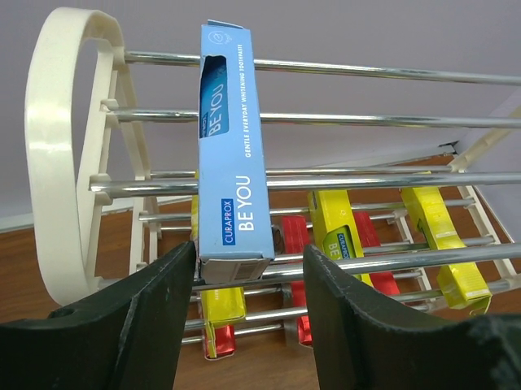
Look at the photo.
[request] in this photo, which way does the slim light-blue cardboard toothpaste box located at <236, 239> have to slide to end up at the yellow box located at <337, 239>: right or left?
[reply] right
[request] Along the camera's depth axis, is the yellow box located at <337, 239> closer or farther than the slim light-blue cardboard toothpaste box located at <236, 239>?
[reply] farther
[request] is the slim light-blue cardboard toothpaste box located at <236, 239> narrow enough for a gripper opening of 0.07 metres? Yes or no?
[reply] yes
